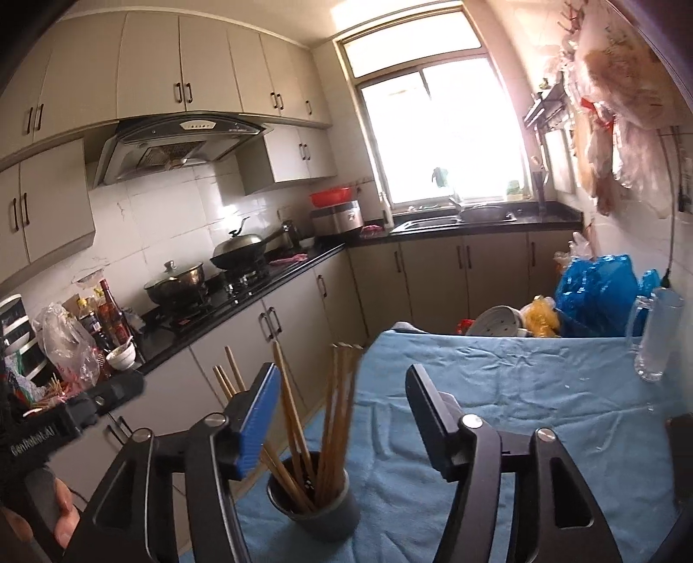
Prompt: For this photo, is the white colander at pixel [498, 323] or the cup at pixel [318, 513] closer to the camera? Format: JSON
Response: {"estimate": "cup"}

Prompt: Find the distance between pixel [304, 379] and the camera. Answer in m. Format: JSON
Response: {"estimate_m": 1.329}

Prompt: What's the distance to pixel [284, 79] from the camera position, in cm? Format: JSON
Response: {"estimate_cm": 134.9}

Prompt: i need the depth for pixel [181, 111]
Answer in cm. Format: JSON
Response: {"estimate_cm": 82.0}

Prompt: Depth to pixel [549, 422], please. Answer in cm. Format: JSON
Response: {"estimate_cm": 26.6}

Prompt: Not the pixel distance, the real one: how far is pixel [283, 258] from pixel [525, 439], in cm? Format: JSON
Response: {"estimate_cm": 154.2}

